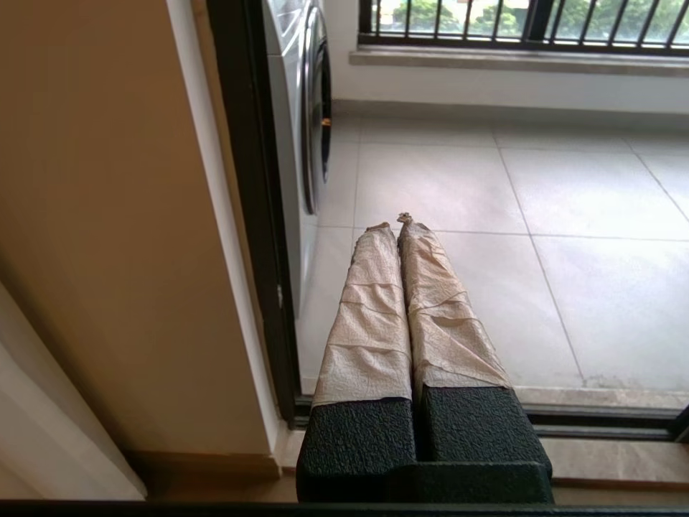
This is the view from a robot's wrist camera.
Prompt: Is the camera more than 30 cm away from pixel [36, 394]? Format: JSON
Response: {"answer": true}

Prompt: Find the distance between the floor track at [612, 421] and the camera. I need it in cm. Format: JSON
Response: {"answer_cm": 99.0}

Prompt: Need depth of pixel [108, 311] from the camera. I need it in cm. Format: JSON
Response: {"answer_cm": 61.2}

Prompt: distance camera pixel [556, 247]
I need it in cm. Format: JSON
Response: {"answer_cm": 143.9}

Prompt: Camera-to-pixel [204, 77] range? I need it in cm. Format: JSON
Response: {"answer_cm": 46.3}

